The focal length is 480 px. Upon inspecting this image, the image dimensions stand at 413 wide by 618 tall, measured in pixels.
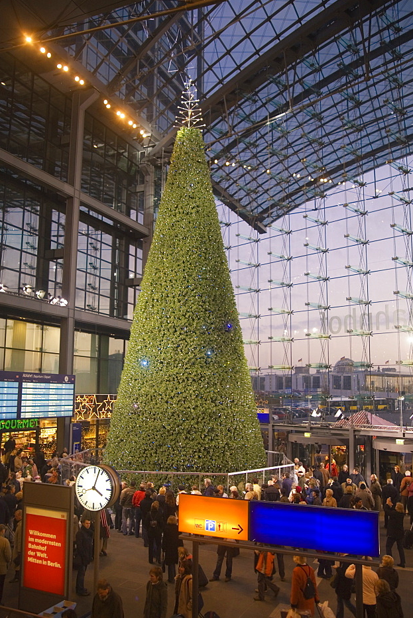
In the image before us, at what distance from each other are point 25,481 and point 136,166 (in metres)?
24.6

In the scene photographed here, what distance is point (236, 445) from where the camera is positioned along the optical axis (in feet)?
38.7

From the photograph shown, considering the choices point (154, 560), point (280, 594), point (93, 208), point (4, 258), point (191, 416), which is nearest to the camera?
point (280, 594)

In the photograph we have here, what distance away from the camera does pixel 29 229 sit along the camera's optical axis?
2136 cm

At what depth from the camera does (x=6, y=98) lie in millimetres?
20173

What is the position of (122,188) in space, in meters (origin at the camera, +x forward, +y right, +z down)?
(27.09, -4.73, -6.79)

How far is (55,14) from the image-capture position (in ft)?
46.8

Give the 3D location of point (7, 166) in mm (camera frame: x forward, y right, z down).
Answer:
(19190, -7921, -5678)

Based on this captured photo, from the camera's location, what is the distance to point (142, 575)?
7.82 metres

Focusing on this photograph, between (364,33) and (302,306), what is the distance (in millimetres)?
12796

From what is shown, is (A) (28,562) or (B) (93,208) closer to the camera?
(A) (28,562)

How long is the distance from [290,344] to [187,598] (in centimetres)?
2107

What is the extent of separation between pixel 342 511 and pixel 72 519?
3.24 metres

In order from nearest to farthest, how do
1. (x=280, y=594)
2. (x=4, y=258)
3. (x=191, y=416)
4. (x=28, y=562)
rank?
(x=28, y=562) < (x=280, y=594) < (x=191, y=416) < (x=4, y=258)

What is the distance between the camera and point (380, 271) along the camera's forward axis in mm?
22711

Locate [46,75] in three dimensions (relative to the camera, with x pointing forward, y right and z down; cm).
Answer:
(2173, -724, -1053)

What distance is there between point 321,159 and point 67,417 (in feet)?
59.0

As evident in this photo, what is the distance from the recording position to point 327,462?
1847 cm

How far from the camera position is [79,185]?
2253cm

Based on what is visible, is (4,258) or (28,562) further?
(4,258)

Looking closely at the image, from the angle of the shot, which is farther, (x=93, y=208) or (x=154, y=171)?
(x=154, y=171)

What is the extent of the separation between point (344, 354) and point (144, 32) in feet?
61.7

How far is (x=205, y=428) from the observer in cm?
1163
